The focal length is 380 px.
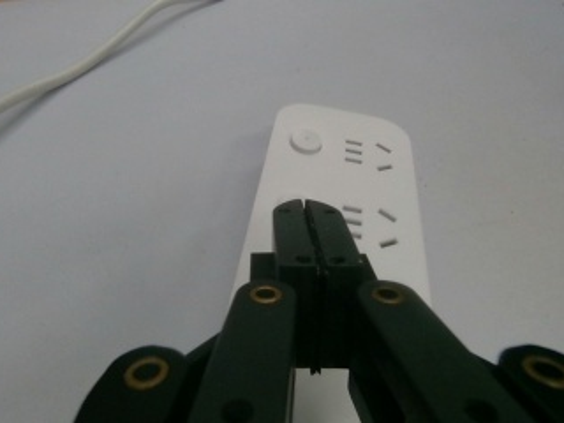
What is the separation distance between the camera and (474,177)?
0.742 feet

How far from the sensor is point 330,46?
30.3 cm

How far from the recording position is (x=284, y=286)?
0.245 feet

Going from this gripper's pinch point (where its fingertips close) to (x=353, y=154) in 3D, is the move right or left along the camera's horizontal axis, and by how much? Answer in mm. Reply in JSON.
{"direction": "right", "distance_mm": 28}

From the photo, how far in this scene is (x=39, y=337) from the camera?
0.434 ft

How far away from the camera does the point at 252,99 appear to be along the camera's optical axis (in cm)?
24.3

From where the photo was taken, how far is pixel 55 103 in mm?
214

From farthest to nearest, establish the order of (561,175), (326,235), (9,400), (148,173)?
(561,175) > (148,173) > (9,400) > (326,235)

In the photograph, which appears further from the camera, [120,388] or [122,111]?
[122,111]

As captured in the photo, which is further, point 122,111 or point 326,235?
point 122,111

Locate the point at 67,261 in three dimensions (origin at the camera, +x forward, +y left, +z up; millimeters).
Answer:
(153, 88, -21)

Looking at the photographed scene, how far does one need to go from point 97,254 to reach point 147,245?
0.020 m

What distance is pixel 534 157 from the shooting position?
246 millimetres

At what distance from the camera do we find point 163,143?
0.206 metres

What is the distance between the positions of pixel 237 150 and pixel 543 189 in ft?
0.585

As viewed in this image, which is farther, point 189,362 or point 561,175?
point 561,175

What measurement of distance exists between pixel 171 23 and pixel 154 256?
0.701 ft

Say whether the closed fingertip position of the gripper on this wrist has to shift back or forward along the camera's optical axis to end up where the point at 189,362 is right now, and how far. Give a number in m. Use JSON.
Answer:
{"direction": "back", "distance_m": 0.053}

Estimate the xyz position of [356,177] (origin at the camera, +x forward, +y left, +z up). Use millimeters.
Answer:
(167, -32, 15)

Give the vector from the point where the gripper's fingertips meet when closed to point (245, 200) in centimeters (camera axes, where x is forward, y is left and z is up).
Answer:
(7.5, 2.2, 1.3)

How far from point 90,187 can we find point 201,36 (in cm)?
16.4

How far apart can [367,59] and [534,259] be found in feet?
0.613

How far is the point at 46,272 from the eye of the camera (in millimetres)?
148

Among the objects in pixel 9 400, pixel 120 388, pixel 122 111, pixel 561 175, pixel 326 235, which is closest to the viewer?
pixel 120 388

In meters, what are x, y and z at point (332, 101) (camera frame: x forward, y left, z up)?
(0.255, -0.033, 0.073)

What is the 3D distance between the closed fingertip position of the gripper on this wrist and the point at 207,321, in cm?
5.8

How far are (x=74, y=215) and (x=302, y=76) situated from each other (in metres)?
0.176
